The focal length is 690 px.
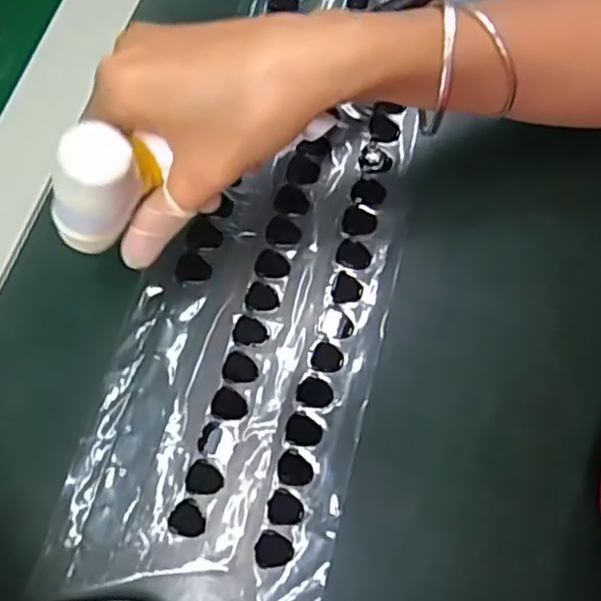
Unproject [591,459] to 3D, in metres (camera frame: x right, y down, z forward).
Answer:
(0.140, 0.076, 0.335)

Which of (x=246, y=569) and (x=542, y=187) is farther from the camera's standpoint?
(x=542, y=187)

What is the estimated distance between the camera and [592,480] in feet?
1.09

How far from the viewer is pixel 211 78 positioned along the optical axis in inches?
9.09

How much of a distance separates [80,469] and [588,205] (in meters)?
0.29

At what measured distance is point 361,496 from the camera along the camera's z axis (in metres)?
0.33

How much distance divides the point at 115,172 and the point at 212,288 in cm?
12.5

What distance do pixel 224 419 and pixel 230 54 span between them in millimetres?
172

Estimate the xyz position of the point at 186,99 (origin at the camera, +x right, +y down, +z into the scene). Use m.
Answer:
(-0.039, -0.069, 0.232)

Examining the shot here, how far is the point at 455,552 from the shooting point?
0.33 meters

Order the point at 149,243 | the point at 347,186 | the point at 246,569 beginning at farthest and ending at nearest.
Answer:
1. the point at 347,186
2. the point at 246,569
3. the point at 149,243

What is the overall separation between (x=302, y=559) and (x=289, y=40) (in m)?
0.23

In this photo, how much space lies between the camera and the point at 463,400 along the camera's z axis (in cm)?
34.4

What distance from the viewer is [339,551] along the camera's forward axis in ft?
1.06

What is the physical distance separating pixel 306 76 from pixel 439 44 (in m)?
0.06

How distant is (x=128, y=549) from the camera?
318 millimetres

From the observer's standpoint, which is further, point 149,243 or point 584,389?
point 584,389

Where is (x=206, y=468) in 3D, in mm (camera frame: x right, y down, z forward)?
(-44, 78, 328)

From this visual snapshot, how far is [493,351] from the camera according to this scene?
0.35m

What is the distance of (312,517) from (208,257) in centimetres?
13.5

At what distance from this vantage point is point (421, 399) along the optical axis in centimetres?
34.4

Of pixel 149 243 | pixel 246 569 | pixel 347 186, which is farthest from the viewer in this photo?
pixel 347 186

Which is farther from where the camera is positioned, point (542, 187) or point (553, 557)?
point (542, 187)
